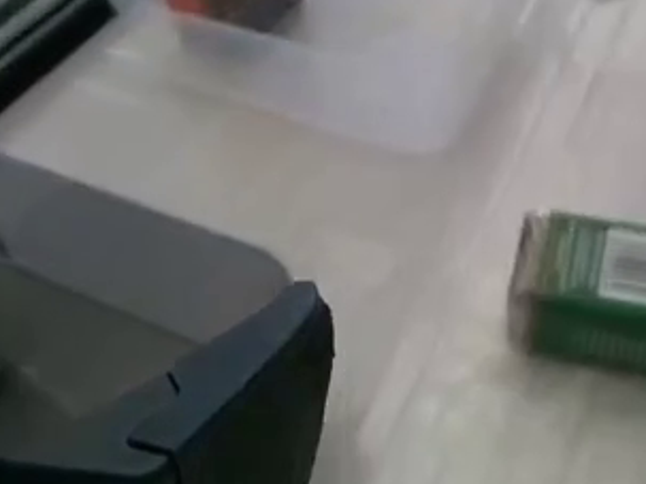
Q: which one is more distant the spot at (20, 137) or the spot at (246, 427)
A: the spot at (20, 137)
Q: quick check: the spot at (54, 382) or the spot at (574, 233) closer to cam?
A: the spot at (574, 233)
Q: distance camera the spot at (568, 382)
Measure in inches. A rough figure will do.
A: 10 inches
Q: Would you say the spot at (640, 242) is behind the spot at (425, 224), depth-wise, from the camera's view? (Y/N)
A: N
Q: Give the 3D distance separating the spot at (20, 137) and the spot at (568, 382). Measure in inches. A rough figure will do.
A: 12 inches
Q: how far away is the spot at (246, 427) from the spot at (425, 224)
Measure in inches. A rough figure will do.
A: 9 inches
